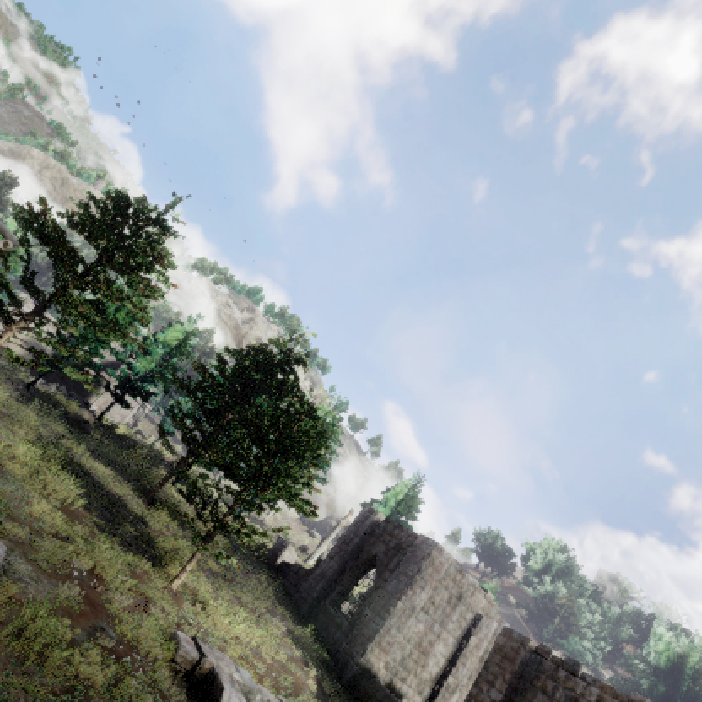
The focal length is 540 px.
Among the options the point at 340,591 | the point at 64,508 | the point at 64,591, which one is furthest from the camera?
the point at 340,591

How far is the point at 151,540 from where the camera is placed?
20231 millimetres

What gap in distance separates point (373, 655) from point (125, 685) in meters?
14.0

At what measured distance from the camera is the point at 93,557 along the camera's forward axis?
14452 mm

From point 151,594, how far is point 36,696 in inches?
259

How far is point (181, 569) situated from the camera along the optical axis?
57.7 feet

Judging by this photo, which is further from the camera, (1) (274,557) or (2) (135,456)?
(2) (135,456)

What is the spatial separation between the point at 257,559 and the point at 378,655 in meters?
9.60

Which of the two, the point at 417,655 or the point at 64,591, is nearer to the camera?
the point at 64,591

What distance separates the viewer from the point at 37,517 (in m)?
15.4

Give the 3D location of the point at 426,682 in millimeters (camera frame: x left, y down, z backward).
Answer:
(-3460, 15196, -24218)

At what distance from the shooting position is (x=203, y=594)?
61.3 feet

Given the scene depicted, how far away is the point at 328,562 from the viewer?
89.6 feet

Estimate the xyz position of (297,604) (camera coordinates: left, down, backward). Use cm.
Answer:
(257, 1257, -2640)

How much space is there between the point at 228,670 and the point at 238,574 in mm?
10906

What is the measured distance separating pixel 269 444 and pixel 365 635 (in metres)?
10.3

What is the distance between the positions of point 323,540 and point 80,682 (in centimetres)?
2950

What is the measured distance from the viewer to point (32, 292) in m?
21.2

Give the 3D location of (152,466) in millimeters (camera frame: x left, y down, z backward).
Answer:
(13920, 8265, -38403)

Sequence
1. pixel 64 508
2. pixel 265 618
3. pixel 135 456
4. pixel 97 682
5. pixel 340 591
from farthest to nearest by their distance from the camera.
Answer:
pixel 135 456 → pixel 340 591 → pixel 265 618 → pixel 64 508 → pixel 97 682

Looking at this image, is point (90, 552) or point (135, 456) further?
point (135, 456)

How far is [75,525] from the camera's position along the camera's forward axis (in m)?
16.9

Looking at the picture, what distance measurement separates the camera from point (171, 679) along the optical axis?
12138mm
